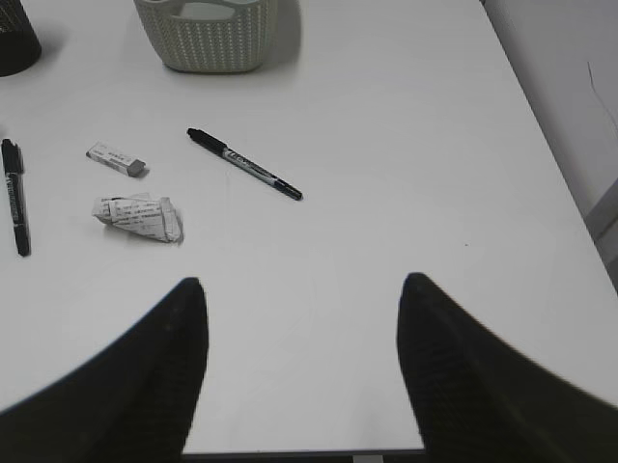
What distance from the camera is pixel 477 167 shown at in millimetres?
470

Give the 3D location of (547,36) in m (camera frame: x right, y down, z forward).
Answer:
(0.263, -0.197, 0.530)

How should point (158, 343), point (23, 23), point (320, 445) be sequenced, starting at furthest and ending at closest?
point (23, 23) > point (320, 445) > point (158, 343)

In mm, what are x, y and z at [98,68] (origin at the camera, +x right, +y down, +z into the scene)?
(-241, -165, 541)

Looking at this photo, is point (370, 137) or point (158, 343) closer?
point (158, 343)

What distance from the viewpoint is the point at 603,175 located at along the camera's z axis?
43.8cm

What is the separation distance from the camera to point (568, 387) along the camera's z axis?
74mm

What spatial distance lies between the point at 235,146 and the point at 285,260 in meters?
0.145

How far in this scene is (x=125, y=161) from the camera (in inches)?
17.48

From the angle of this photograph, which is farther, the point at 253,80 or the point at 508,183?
the point at 253,80

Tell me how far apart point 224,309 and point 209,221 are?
3.42 inches

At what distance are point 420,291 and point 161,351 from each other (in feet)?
0.185

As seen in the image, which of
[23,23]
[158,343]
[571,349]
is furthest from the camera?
[23,23]

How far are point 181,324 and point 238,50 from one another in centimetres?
46.1

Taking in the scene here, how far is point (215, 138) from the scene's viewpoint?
481 mm

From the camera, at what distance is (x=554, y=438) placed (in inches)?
2.32

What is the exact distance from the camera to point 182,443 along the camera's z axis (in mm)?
100

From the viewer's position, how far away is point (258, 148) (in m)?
0.475

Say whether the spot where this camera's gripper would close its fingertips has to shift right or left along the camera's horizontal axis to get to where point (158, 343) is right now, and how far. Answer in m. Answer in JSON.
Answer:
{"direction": "left", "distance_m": 0.026}

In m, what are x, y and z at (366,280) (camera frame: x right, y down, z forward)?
(0.045, 0.055, 0.388)

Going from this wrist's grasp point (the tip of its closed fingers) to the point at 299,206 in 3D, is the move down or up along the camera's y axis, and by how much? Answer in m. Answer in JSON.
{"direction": "up", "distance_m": 0.032}

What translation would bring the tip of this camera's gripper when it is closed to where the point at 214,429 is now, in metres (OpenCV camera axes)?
(-0.063, 0.118, 0.195)

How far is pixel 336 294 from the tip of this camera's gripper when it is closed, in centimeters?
26.2

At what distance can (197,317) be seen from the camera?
0.354ft

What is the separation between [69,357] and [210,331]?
9.9cm

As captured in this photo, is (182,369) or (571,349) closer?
(182,369)

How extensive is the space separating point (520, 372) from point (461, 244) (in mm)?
350
